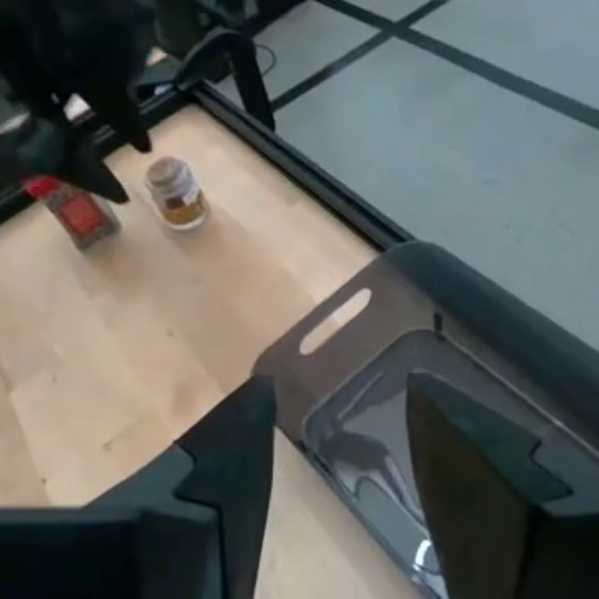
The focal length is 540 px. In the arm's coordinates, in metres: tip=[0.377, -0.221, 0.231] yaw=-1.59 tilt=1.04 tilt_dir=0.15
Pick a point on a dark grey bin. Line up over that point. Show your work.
Dark grey bin: at (536, 383)
Going straight down, the gripper lands at: (426, 590)
Error right in the picture ≈ 0.081 m
Error up in the picture ≈ 0.105 m
Picture right, in the arm's axes = (cos(yaw), sin(yaw)) = (cos(-1.59), sin(-1.59)) = (-0.019, -1.000)
Picture up, in the arm's axes = (-sin(yaw), cos(yaw)) = (1.000, -0.019)
Move = error right × picture right + error up × picture up = 0.081 × (-0.019, -1.000) + 0.105 × (1.000, -0.019) = (0.103, -0.083) m
Target = tip + move = (0.377, -0.221) + (0.103, -0.083) = (0.480, -0.304) m
Length of the move = √(0.103² + (-0.083)²) = 0.132 m
Lined up to begin with (within 0.02 m)? 0.132 ≥ 0.02, so no
